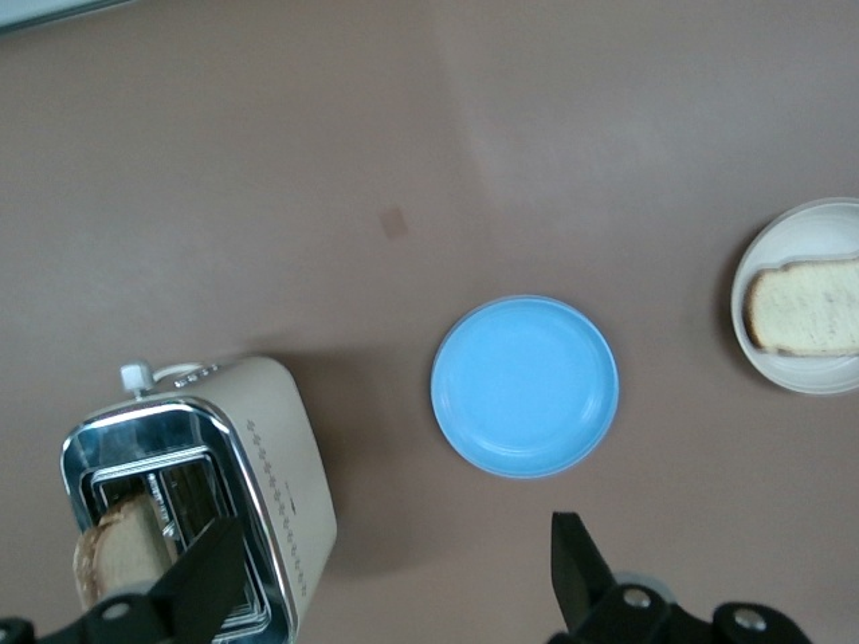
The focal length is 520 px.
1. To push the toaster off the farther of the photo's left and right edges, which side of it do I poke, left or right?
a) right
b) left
b
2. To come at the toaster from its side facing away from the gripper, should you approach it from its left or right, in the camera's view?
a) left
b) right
a
